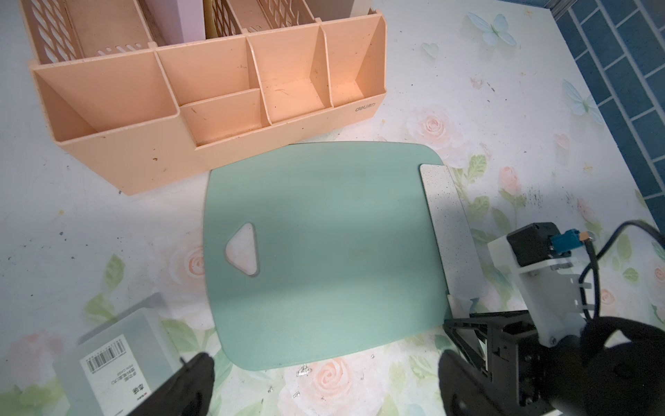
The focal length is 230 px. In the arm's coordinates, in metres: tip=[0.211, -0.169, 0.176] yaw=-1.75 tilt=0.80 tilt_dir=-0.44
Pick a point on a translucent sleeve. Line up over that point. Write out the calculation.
Translucent sleeve: at (118, 360)
Going straight down, the gripper lands at: (288, 312)
Gap right in the picture ≈ -0.143 m
Gap up in the picture ≈ -0.031 m
Picture right, in the arm's axes = (cos(yaw), sin(yaw)) = (cos(-1.75), sin(-1.75)) = (-0.178, -0.984)
Picture up, in the arm's axes = (-sin(yaw), cos(yaw)) = (0.984, -0.178)
Move = gap right × picture right + gap up × picture up = -0.143 × (-0.178, -0.984) + (-0.031) × (0.984, -0.178) = (-0.005, 0.146) m
New position = tip + move = (0.211, -0.169) + (-0.005, 0.146) = (0.206, -0.023) m
Length of the move = √((-0.005)² + 0.146²) = 0.146 m
Lined up before the move (within 0.02 m)? 0.146 ≥ 0.02, so no
